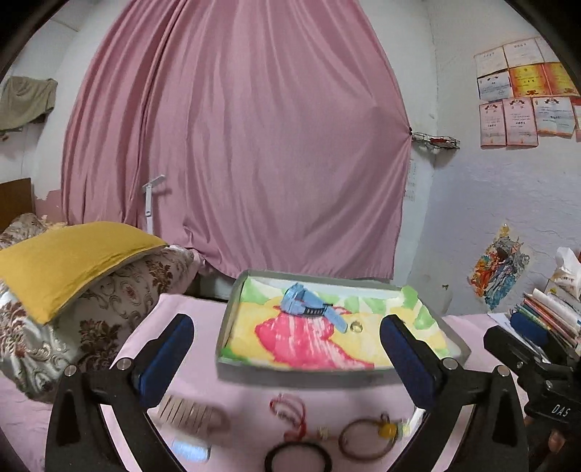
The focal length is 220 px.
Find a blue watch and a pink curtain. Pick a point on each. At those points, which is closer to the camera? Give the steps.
Blue watch: at (304, 303), depth ≈ 33.8 cm
Pink curtain: at (236, 163), depth ≈ 114.0 cm
Compare the depths: 33.8 < 114.0
Answer: blue watch
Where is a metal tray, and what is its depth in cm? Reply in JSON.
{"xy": [224, 326], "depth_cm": 24.7}
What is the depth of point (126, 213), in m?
1.089
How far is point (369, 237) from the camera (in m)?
1.266
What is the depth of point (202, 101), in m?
0.987
